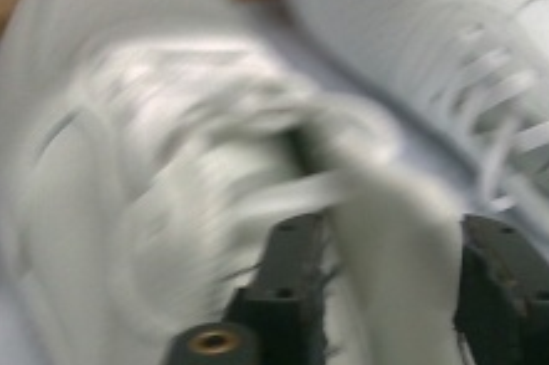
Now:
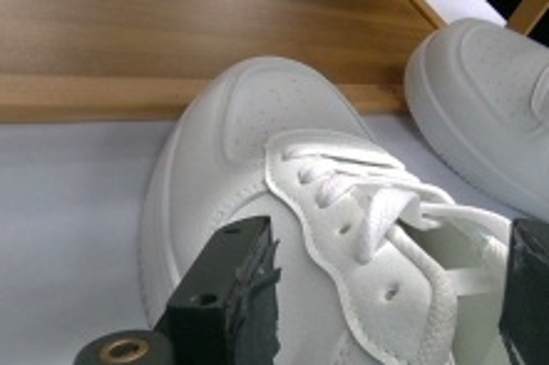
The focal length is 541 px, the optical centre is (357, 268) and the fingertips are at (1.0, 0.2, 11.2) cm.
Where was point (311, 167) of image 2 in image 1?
[128, 69]
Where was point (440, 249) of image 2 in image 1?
[306, 150]
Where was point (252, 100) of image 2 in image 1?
out of view
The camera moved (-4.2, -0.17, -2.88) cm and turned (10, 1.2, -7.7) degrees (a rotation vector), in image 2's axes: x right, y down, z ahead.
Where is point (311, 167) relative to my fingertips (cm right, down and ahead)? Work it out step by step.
Match in image 1: (128, 69)
Lens distortion: small
With the camera's turn undone = (128, 69) rotated by (-10, -1.2, 7.7) degrees = (148, 141)
Parallax in x = 148 - 311 = -163 px
Pixels from centre = 148 - 357 = -209 px
Depth = (focal length * move right - pixels from centre * move ahead) / parallax = (541 * (-4.2) - (-209) * (-2.88)) / (-163) = (-2272.2 - 601.92) / (-163) = -2874.12 / (-163) = 17.6 cm
Right of the camera = (x - centre x) * depth / focal length = (311 - 357) * 17.6 / 541 = -1.5 cm
Down from the camera = (y - centre y) * depth / focal length = (167 - 268) * 17.6 / 541 = -3.3 cm
From the fingertips = (right, down, depth) - fingertips = (-1.5, -3.3, 17.6) - (1.0, 0.2, 11.2) = (-2.5, -3.5, 6.4) cm
Would the fingertips close on that exact spot? no
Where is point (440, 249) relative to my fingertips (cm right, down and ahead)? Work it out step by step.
Match in image 1: (306, 150)
Lens distortion: small
With the camera's turn undone = (306, 150) rotated by (-10, -1.2, 7.7) degrees = (306, 239)
Parallax in x = 306 - 440 = -134 px
Pixels from centre = 306 - 357 = -51 px
Depth = (focal length * move right - pixels from centre * move ahead) / parallax = (541 * (-4.2) - (-51) * (-2.88)) / (-134) = (-2272.2 - 146.88) / (-134) = -2419.08 / (-134) = 18.1 cm
Right of the camera = (x - centre x) * depth / focal length = (440 - 357) * 18.1 / 541 = 2.8 cm
Down from the camera = (y - centre y) * depth / focal length = (249 - 268) * 18.1 / 541 = -0.6 cm
From the fingertips = (right, down, depth) - fingertips = (2.8, -0.6, 18.1) - (1.0, 0.2, 11.2) = (1.8, -0.8, 6.9) cm
Would the fingertips close on that exact spot? no
